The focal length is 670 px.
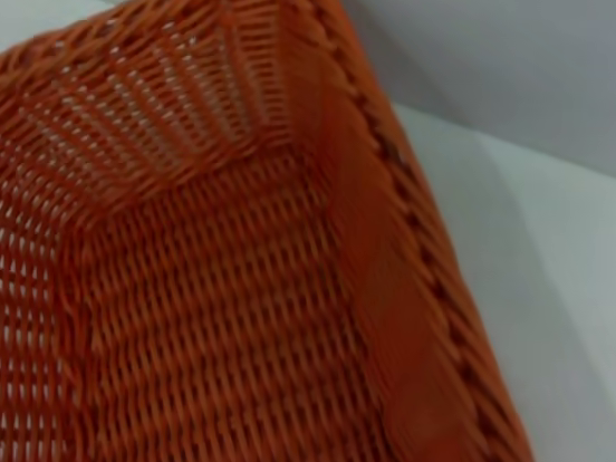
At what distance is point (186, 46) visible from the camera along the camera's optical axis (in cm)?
28.2

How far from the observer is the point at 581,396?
0.810 ft

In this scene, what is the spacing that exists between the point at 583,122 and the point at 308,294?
12.9cm

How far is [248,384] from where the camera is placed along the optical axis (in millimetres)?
282

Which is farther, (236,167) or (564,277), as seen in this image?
(236,167)

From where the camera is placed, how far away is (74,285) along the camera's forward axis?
1.080 ft

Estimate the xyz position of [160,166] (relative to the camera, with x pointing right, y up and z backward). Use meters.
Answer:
(-0.073, 0.032, -0.333)

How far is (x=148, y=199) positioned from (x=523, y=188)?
18.0 centimetres

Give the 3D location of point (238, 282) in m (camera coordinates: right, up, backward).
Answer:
(-0.031, -0.023, -0.305)

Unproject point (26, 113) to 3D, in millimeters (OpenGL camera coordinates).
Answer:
(-122, 51, -295)

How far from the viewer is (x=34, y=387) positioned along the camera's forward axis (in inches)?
11.65

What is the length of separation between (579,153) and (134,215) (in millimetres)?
209

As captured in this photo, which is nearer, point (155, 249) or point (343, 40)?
point (343, 40)

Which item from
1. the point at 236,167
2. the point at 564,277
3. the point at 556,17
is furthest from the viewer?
the point at 236,167

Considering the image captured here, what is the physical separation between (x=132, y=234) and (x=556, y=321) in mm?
199

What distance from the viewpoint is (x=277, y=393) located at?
276 mm

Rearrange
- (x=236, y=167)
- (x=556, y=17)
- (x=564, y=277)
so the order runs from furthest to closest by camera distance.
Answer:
(x=236, y=167), (x=564, y=277), (x=556, y=17)

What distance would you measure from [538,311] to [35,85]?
225mm

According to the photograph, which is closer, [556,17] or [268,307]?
[556,17]

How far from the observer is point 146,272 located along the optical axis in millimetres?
322

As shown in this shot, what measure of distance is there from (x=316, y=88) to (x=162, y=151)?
0.091m

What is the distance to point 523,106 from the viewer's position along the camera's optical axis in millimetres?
268

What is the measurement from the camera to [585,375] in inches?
9.83
